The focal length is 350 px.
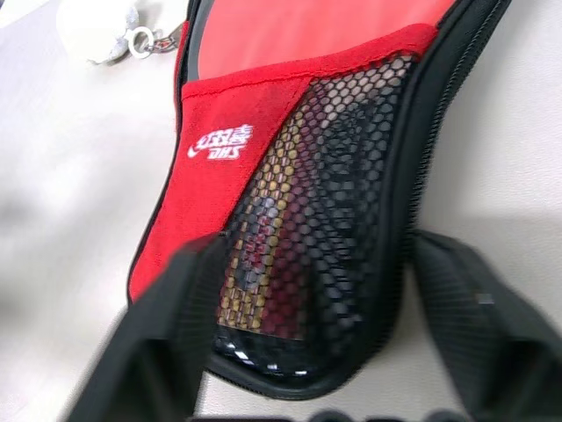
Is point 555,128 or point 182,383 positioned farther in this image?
point 555,128

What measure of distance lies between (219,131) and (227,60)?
51 millimetres

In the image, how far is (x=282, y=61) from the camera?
0.155 m

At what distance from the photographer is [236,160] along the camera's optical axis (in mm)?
136

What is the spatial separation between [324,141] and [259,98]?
0.137ft

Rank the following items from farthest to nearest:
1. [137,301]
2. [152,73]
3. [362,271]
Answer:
[152,73], [362,271], [137,301]

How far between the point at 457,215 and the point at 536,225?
21 millimetres

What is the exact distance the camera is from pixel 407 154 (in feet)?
0.334

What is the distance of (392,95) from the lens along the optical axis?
0.107 meters

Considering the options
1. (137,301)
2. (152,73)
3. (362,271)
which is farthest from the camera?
(152,73)

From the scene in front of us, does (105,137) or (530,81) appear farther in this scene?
(105,137)

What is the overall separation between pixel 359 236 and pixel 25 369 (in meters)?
0.213

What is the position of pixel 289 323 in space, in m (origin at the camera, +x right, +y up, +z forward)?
(0.004, -0.034, 0.104)

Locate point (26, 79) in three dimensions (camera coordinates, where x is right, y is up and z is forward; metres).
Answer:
(-0.255, 0.134, 0.350)

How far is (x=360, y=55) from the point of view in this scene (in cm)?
12.1

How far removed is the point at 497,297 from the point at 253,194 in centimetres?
8.3

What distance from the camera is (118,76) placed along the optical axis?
0.853 feet

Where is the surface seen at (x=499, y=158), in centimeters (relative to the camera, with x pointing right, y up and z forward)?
(7.3, 1.7, 11.2)

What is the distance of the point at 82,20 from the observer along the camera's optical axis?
0.262 metres

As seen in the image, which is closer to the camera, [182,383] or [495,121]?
[182,383]

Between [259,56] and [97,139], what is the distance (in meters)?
0.141

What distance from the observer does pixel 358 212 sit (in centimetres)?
10.3

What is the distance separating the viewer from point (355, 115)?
0.115 metres
